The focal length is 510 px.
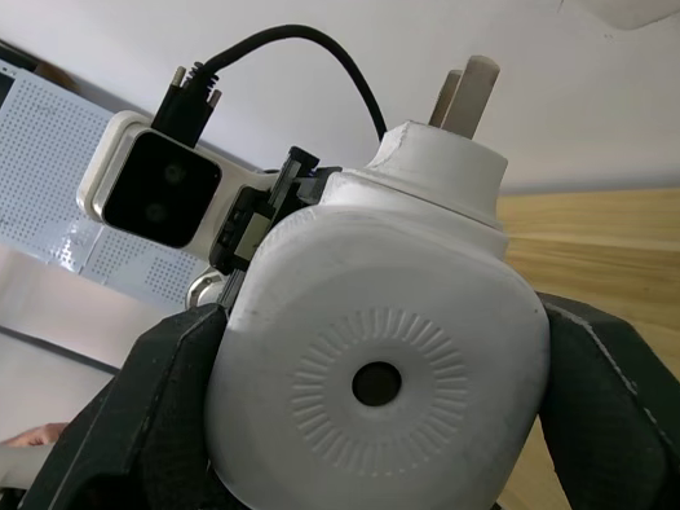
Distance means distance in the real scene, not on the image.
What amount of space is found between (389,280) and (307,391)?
2.3 cm

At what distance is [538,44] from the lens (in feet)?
1.054

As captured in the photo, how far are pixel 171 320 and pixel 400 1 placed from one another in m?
0.332

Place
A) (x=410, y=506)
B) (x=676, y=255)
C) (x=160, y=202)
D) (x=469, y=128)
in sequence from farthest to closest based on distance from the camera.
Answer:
(x=676, y=255) > (x=160, y=202) > (x=469, y=128) > (x=410, y=506)

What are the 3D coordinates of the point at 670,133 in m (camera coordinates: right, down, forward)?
(0.229, -0.084, 0.349)

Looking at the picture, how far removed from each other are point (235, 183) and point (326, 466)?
6.25 inches

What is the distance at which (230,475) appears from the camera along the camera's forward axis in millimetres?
83

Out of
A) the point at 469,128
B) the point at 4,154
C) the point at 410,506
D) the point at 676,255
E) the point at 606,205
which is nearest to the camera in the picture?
the point at 410,506

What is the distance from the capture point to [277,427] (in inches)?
3.26

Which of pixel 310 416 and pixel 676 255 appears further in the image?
pixel 676 255

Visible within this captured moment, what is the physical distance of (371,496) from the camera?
0.273 feet

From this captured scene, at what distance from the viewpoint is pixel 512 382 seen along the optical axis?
8.4 centimetres

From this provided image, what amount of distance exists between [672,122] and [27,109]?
1435mm

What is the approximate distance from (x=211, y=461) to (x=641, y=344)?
70 mm

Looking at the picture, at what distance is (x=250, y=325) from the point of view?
8.2 centimetres

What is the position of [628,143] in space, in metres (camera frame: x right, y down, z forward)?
(0.223, -0.086, 0.389)

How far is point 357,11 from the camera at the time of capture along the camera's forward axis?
39.0 cm

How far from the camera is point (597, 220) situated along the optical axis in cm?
45.2

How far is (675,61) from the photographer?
0.273 metres

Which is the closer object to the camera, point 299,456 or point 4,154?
point 299,456

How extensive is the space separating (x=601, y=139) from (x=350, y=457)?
405 mm

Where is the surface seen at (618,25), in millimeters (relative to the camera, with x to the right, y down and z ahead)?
(129, -106, 233)
